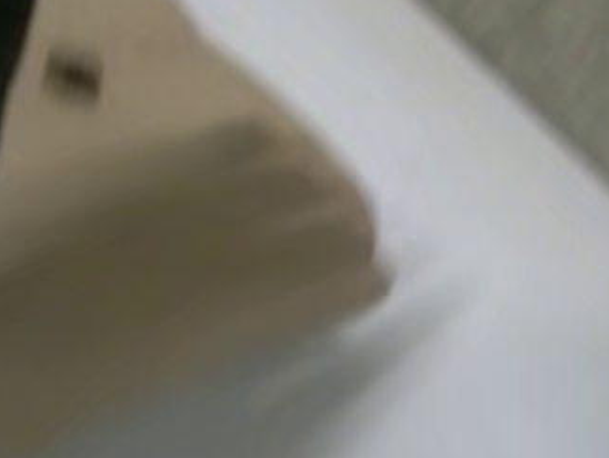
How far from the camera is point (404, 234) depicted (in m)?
0.342

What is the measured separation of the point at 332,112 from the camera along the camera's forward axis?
1.284 ft

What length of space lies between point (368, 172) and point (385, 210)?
2.6cm

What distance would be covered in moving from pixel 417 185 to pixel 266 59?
104mm

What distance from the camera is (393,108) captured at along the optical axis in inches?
17.08

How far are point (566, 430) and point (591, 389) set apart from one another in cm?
4.1

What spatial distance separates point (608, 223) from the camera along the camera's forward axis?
0.498 m

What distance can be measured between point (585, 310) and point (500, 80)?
257mm

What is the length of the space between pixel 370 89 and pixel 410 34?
0.126 metres

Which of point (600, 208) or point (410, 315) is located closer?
point (410, 315)

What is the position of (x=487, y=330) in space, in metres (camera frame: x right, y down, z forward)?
(0.081, 0.045, 0.326)

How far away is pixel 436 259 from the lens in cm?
34.4

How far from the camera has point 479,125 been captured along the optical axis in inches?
19.33

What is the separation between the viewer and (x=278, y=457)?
226 millimetres

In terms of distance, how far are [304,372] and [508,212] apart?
8.36 inches

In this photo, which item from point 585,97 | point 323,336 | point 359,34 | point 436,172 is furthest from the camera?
point 585,97

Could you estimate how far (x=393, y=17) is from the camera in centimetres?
54.5

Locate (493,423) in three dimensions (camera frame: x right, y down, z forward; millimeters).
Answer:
(73, 75, 284)

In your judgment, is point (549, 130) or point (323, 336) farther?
point (549, 130)

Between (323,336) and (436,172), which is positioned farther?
(436,172)

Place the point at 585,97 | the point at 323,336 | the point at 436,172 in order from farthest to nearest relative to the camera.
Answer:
the point at 585,97
the point at 436,172
the point at 323,336

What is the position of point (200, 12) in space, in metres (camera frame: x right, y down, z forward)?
(-0.055, -0.115, 0.393)

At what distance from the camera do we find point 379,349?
0.279 metres
